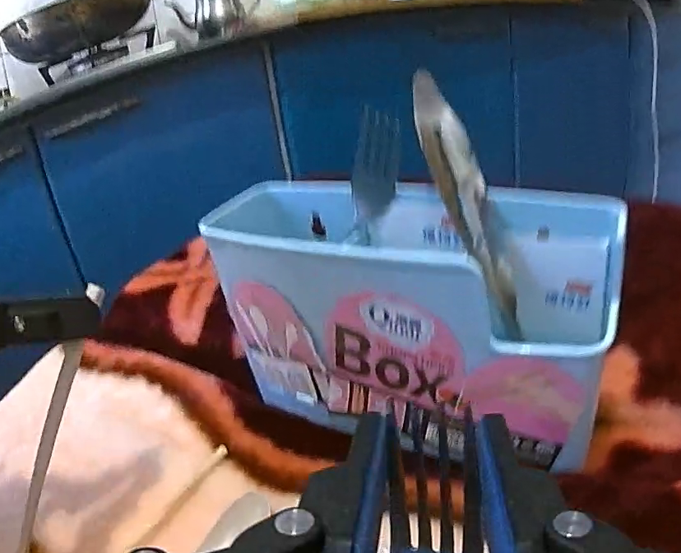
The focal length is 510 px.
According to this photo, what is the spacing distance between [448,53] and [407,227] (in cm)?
70.9

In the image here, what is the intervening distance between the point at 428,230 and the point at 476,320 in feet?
0.241

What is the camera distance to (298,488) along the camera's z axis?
22.3cm

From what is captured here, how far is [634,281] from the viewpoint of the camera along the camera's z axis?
310 millimetres

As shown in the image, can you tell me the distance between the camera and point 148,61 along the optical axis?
0.644 metres

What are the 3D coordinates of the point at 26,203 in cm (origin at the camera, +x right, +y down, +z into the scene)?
(-49.0, -11.5, 66.5)

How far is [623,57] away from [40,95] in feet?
3.875

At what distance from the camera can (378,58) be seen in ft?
2.579

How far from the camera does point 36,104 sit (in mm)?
609

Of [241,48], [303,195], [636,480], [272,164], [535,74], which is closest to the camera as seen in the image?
[636,480]

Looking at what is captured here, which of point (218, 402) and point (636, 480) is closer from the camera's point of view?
point (636, 480)

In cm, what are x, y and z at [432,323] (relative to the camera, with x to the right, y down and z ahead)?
(3.4, 1.8, 18.8)

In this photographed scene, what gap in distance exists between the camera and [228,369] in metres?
0.325

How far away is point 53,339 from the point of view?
0.615 ft

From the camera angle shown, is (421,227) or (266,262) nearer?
(266,262)

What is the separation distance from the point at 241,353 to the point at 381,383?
151 mm

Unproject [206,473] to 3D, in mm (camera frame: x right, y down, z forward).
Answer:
(-72, 99, 240)

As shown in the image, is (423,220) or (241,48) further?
(241,48)

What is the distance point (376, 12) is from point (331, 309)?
0.689 m

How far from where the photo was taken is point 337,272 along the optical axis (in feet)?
0.648

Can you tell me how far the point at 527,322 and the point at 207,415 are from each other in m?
0.184

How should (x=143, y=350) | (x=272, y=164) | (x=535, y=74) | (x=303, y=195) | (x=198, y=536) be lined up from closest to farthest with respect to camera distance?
(x=198, y=536), (x=303, y=195), (x=143, y=350), (x=272, y=164), (x=535, y=74)

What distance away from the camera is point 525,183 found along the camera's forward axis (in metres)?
1.015
